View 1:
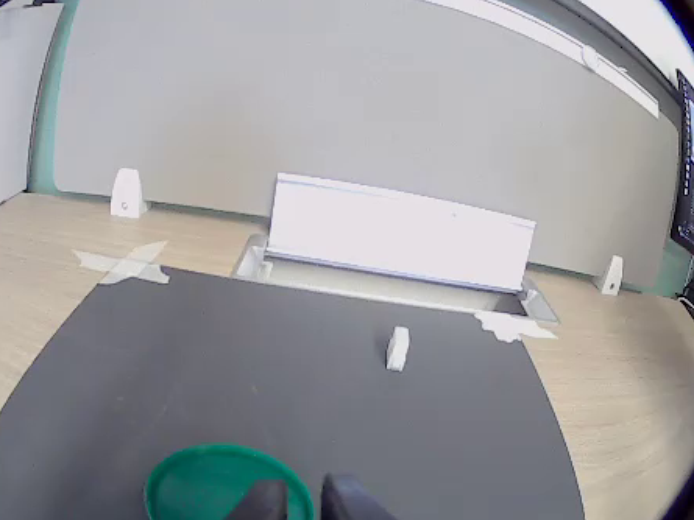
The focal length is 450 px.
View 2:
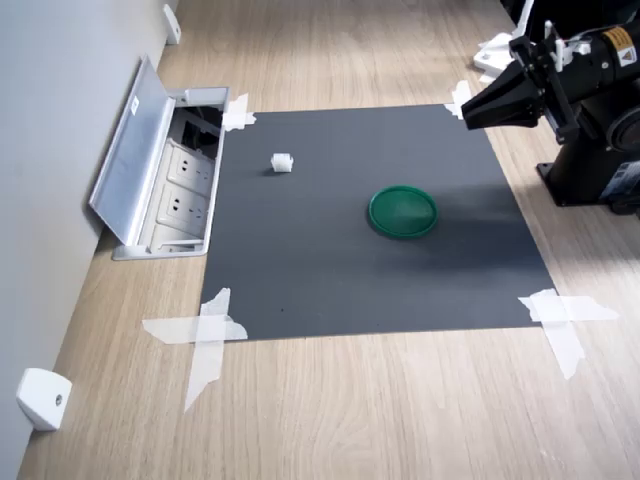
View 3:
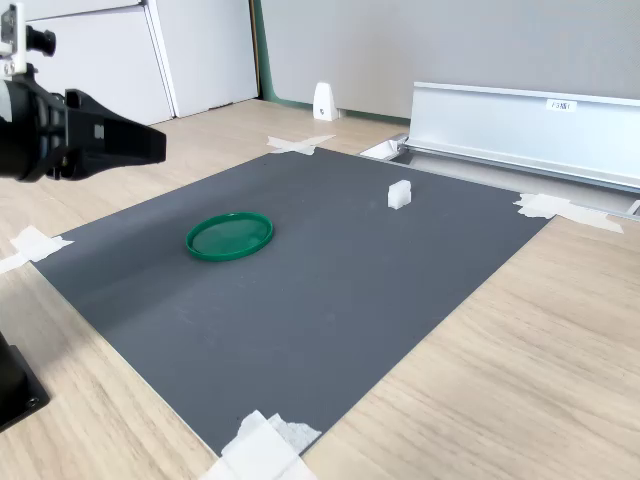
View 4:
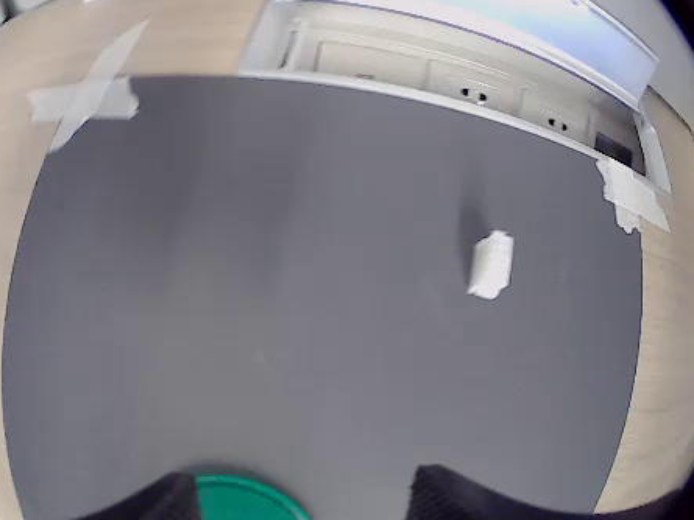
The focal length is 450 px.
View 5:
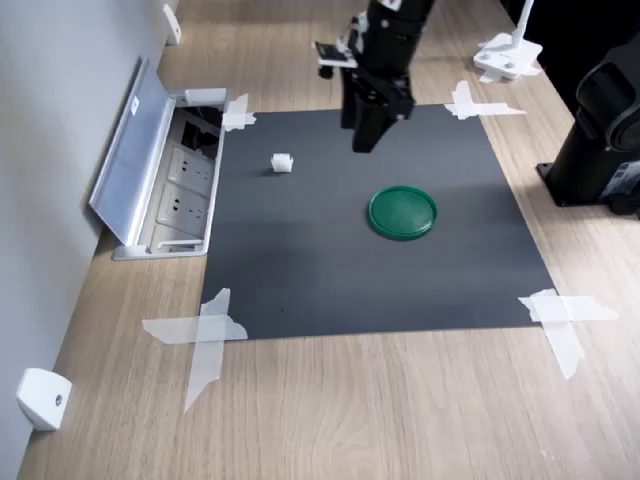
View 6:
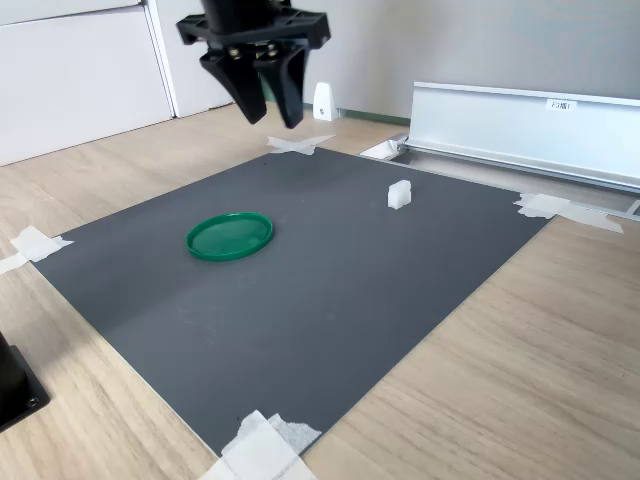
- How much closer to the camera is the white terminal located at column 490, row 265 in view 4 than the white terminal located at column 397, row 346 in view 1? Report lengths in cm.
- 13.2 centimetres.
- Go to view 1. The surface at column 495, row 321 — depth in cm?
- 40.4 centimetres.
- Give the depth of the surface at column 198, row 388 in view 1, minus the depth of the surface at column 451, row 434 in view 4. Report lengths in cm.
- 7.5 centimetres.
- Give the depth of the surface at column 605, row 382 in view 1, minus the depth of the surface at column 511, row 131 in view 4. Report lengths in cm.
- 10.0 centimetres.
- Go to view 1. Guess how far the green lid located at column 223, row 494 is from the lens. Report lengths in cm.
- 18.4 centimetres.
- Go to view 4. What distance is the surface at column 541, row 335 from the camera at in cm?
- 19.8 centimetres.
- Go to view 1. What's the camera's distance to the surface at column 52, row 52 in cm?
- 43.8 centimetres.
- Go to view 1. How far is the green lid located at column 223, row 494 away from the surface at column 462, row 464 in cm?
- 14.3 centimetres.
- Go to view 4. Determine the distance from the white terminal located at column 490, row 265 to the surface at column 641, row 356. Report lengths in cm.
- 14.5 centimetres.
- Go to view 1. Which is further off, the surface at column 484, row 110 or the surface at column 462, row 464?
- The surface at column 484, row 110.
